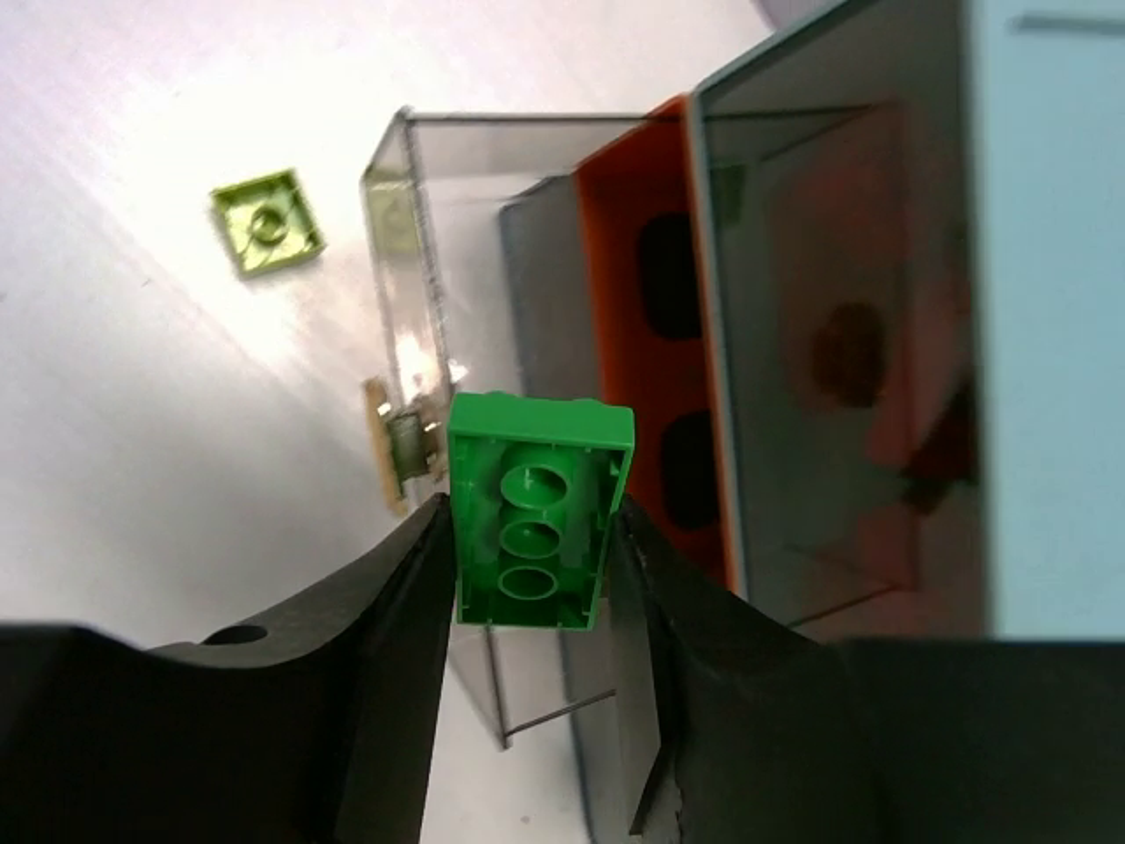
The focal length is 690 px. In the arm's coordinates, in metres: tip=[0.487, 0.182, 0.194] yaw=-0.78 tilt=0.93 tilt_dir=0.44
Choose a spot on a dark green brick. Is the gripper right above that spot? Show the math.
Dark green brick: pixel (535, 510)
Where the gripper would land: (533, 508)
Offset right in the image ~ -0.008 m
Offset up in the image ~ 0.002 m
Image right, in the arm's axes = (cos(yaw), sin(yaw)) = (cos(-0.78), sin(-0.78)) = (0.711, -0.703)
Image up, in the arm's axes = (-sin(yaw), cos(yaw)) = (0.703, 0.711)
Move = offset right * image right + offset up * image up = -0.008 * (0.711, -0.703) + 0.002 * (0.703, 0.711) = (-0.004, 0.007) m
Goal = tip + move = (0.487, 0.182) + (-0.004, 0.007) = (0.483, 0.189) m
Length of the move = sqrt((-0.004)**2 + 0.007**2) = 0.008 m
Lined up (within 0.02 m)? 0.008 < 0.02, so yes
